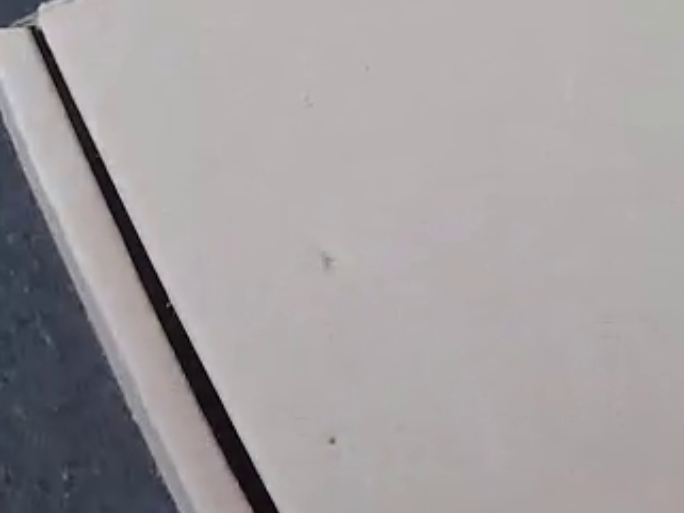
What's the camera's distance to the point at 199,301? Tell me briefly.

Around 5.1in.

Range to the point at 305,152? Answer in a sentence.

The camera is 5.4in from the point at 305,152.

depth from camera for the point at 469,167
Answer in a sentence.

The camera is 5.5in from the point at 469,167.

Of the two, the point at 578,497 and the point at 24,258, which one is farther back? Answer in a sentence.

The point at 24,258, it's more distant.

